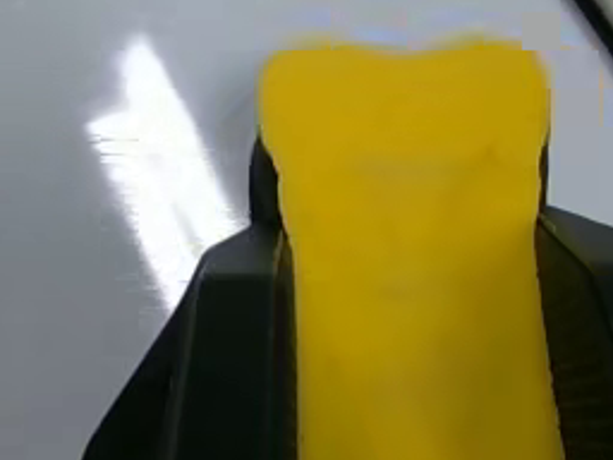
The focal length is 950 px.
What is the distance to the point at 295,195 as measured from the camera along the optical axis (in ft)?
0.322

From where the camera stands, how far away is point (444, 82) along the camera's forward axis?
104 mm

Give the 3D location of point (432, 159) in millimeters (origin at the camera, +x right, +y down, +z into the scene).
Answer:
(13, -8, 100)

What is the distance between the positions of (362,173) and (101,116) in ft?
0.141

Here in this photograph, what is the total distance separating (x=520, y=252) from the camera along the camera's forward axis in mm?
95

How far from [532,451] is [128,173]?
0.207 ft

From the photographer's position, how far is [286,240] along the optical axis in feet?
0.315

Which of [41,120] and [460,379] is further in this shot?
[41,120]

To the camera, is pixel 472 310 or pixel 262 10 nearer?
pixel 472 310

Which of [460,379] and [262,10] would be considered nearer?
[460,379]

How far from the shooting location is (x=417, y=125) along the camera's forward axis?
102 millimetres

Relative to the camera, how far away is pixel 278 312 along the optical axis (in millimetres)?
83

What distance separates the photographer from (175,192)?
123 mm

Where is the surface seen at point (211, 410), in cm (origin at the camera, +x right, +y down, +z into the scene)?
(-0.7, 1.3, 6.8)

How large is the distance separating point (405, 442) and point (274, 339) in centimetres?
1.8

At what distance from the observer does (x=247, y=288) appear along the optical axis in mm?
82

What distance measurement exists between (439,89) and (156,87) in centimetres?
4.2

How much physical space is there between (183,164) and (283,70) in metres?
0.025

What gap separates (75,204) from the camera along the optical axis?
120mm

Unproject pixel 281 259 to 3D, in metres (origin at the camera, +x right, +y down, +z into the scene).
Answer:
(-0.002, 0.003, 0.091)

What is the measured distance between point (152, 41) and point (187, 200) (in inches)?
0.93
